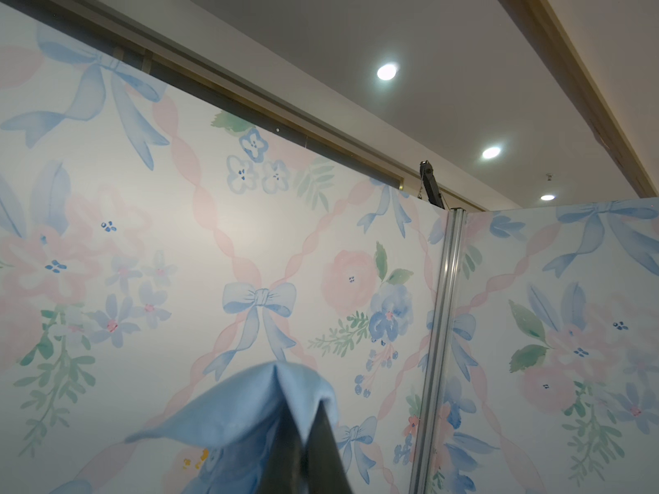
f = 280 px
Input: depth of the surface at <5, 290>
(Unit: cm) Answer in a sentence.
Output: The surface at <5, 290> sits about 28.7 centimetres away.
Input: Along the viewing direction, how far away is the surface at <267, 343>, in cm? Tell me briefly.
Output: Depth: 49.8 centimetres.
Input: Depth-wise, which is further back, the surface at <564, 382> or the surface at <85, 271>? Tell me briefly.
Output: Farther: the surface at <564, 382>
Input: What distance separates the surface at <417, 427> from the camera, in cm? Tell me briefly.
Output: Close to 76.1 centimetres.
